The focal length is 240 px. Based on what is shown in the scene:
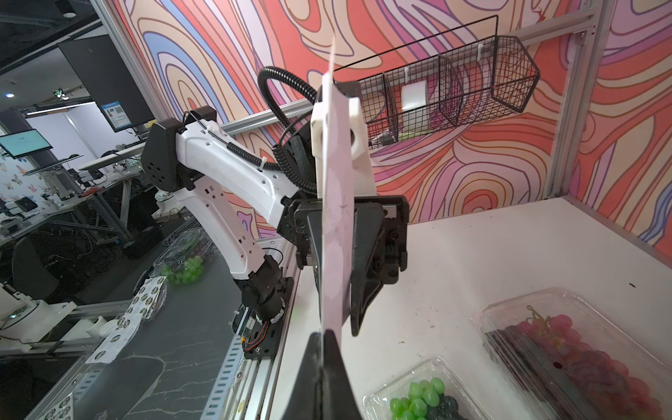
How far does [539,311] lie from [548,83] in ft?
1.666

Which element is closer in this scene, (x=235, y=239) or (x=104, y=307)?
(x=235, y=239)

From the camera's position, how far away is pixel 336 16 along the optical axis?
0.520 m

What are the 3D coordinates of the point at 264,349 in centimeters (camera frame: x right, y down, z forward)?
(-12.2, 26.5, 48.0)

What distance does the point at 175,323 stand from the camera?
2.033 ft

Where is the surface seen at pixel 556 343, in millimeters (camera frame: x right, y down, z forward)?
(316, 170, 320)

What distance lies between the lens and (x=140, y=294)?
687 mm

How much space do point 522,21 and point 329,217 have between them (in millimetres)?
694

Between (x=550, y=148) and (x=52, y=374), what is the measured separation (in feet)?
4.615

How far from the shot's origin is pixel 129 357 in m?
0.566

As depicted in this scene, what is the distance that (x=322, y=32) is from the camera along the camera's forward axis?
21.10 inches

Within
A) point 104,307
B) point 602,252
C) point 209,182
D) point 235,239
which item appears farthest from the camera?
point 104,307

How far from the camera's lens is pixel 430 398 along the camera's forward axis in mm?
318

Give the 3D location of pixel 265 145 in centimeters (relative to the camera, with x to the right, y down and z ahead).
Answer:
(-16.8, -17.2, 67.3)

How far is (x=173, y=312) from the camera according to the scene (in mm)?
654

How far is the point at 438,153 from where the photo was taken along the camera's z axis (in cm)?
66.5

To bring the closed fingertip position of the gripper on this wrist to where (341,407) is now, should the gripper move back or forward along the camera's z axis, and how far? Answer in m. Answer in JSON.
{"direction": "back", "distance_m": 0.036}

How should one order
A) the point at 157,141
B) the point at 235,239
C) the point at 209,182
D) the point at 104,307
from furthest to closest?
1. the point at 104,307
2. the point at 235,239
3. the point at 209,182
4. the point at 157,141

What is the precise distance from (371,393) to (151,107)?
80.2 cm

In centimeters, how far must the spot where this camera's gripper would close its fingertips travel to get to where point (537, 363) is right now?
37.2

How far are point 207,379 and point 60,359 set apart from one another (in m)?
0.502

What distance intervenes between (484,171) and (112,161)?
3.951ft

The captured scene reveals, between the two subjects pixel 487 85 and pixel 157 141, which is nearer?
pixel 157 141

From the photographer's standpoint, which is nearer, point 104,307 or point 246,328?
point 246,328

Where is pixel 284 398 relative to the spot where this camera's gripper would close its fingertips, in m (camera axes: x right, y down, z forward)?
(-0.070, 0.256, 0.314)

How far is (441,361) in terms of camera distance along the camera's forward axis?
387 millimetres

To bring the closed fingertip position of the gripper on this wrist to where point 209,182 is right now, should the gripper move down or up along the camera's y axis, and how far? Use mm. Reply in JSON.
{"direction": "up", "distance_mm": 94}
